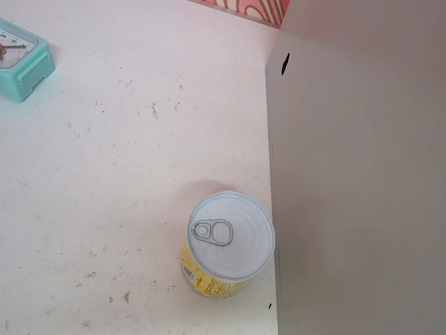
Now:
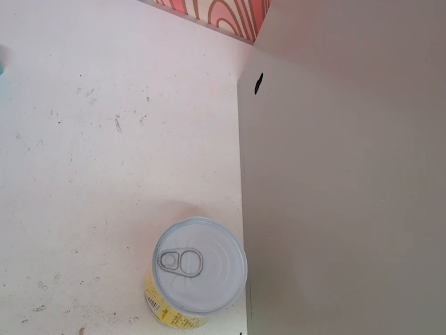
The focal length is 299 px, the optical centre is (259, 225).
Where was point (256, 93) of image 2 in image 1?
[283, 73]
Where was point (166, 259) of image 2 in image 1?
[199, 229]
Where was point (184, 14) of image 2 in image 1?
[214, 4]
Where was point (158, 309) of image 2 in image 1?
[193, 278]
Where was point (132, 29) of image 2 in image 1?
[165, 22]
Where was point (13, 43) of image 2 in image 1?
[63, 43]
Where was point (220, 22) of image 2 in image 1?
[248, 9]
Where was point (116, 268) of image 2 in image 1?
[155, 241]
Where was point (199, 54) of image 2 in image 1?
[228, 41]
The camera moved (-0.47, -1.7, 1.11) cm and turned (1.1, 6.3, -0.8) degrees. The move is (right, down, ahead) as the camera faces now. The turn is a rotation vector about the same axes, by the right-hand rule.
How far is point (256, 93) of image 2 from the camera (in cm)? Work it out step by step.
Match in image 1: (283, 73)
Lens distortion: small, but non-square pixels can throw off triangulation
Depth by eye ≈ 34.3 cm
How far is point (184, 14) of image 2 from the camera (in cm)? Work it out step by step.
Match in image 1: (214, 4)
Lens distortion: small, but non-square pixels can throw off triangulation
Depth by eye ≈ 46.4 cm
